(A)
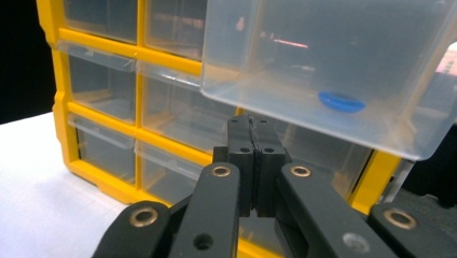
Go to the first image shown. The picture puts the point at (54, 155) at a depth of 0.396 meters.
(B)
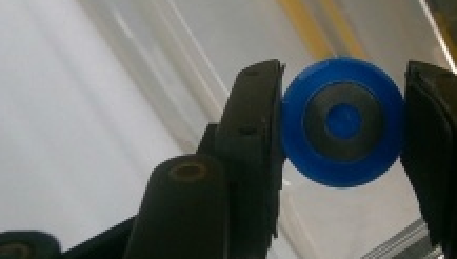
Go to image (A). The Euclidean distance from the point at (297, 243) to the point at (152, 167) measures 0.258 meters.
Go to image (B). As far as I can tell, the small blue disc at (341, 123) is 0.097 meters from the camera.
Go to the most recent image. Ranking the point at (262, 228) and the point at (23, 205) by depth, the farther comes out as the point at (23, 205).
